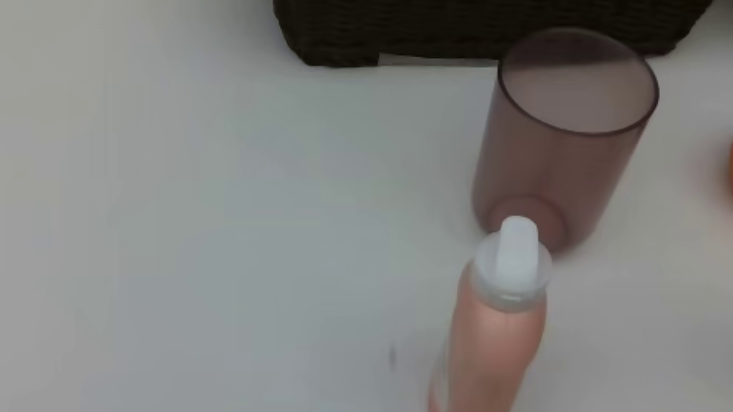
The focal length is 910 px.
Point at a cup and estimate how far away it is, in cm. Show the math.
Location: (564, 131)
Endpoints: (489, 114), (628, 161)
Span in pixels = √((628 − 489)² + (161 − 114)²) = 147 px
True span ≈ 6.4 cm
Distance from the camera = focal length × true span / span in pixels = 910 × 6.4 / 147 = 39.6 cm
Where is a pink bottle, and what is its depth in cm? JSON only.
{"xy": [490, 349], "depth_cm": 33.4}
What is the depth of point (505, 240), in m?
0.326
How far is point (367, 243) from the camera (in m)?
0.467
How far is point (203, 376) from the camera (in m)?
0.417
